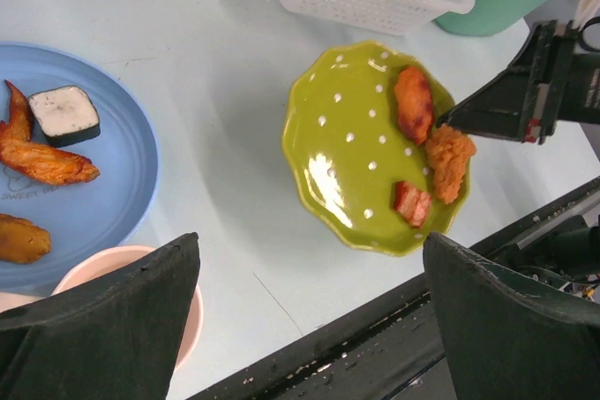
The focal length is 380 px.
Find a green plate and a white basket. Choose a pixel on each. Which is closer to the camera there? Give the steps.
Green plate: at (349, 152), depth ≈ 33.8 cm
White basket: at (388, 6), depth ≈ 45.4 cm
Comparison: 33.8 < 45.4
Answer: green plate
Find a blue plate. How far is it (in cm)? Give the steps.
Position in the image: (90, 214)
Edges: (48, 49), (48, 283)
Size in pixels = 283 - 49 = 234 px
Physical size ≈ 19.3 cm
Depth = focal length * physical size / size in pixels = 380 * 19.3 / 234 = 31.3 cm
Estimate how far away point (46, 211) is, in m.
0.297
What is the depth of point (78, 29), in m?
0.356
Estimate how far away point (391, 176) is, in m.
0.351
